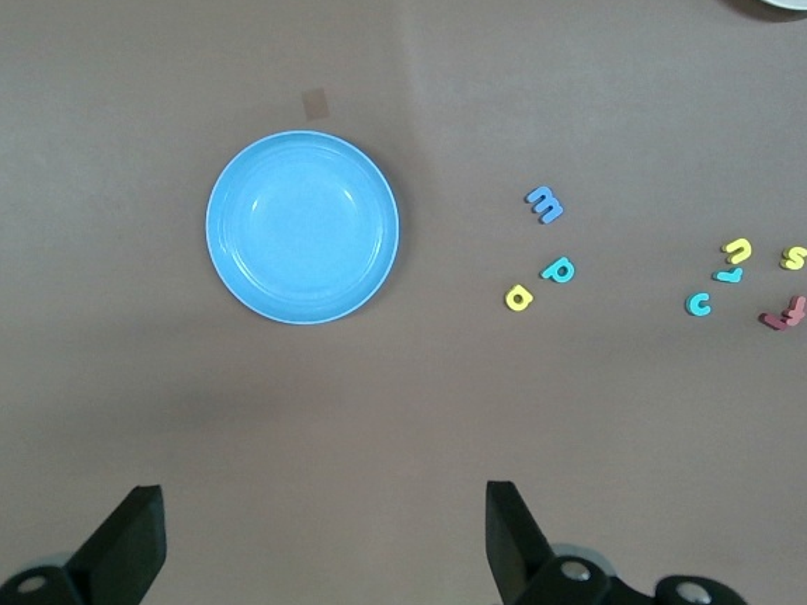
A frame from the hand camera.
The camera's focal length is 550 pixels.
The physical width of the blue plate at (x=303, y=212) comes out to 19.6 centimetres.
